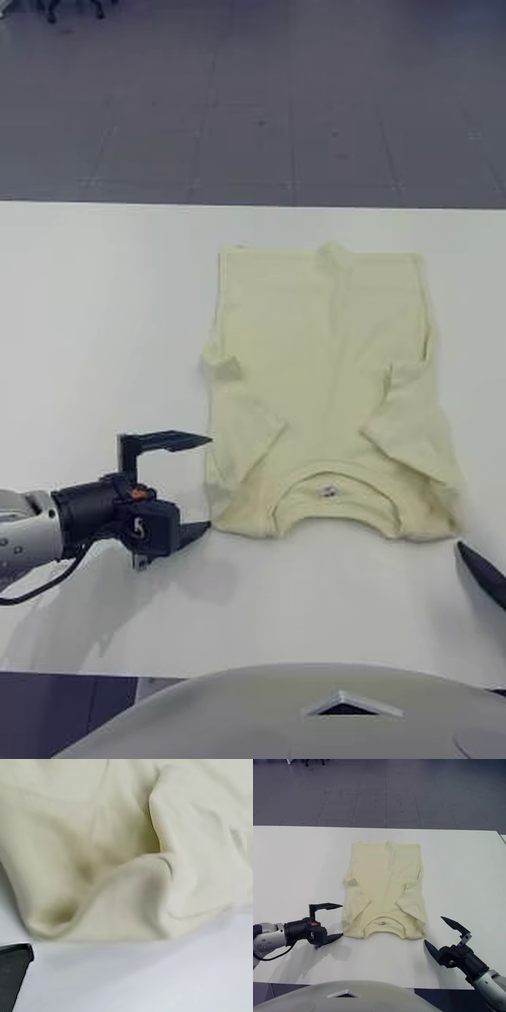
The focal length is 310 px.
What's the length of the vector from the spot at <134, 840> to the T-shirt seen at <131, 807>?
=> Looks like 0.7 in.
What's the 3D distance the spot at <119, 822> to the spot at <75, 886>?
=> Close to 1.7 in.
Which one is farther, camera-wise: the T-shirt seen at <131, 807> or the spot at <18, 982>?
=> It's the T-shirt seen at <131, 807>.
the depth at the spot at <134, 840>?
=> Maybe 5.9 in.
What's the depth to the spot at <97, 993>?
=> Roughly 4.6 in.
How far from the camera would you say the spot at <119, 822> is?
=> Somewhere near 5.8 in.
